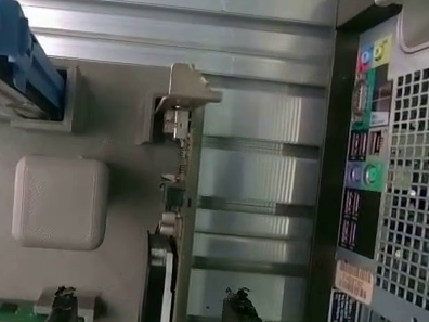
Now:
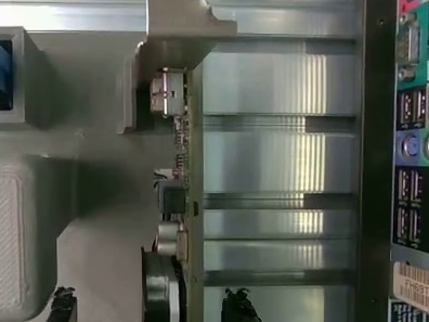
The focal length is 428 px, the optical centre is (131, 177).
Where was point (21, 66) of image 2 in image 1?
[72, 91]
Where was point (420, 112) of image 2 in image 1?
[364, 148]
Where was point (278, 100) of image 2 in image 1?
[262, 128]
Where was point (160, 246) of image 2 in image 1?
[162, 228]
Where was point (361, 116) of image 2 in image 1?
[322, 147]
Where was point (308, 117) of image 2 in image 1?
[284, 144]
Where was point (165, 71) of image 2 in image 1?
[177, 108]
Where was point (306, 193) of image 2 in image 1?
[277, 203]
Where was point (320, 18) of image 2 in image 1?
[299, 68]
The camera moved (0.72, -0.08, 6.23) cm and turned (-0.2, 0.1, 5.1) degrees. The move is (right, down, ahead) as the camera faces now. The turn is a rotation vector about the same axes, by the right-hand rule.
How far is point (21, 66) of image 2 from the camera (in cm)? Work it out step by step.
In image 1: (72, 91)
Lens distortion: small
With the camera's turn undone = (72, 91) rotated by (0.2, -0.1, -5.1) degrees = (64, 95)
Parallax in x = 64 - 21 = 43 px
Pixels from centre = 64 - 131 = -67 px
Depth = (focal length · move right - pixels from centre · move ahead) / parallax = (428 · 0.72 - (-67) · 6.23) / 43 = (308.16 - (-417.41)) / 43 = 725.57 / 43 = 16.9 cm
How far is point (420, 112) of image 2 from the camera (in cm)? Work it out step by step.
In image 1: (364, 148)
Lens distortion: too large to triangulate
Estimated depth ≈ 18.2 cm
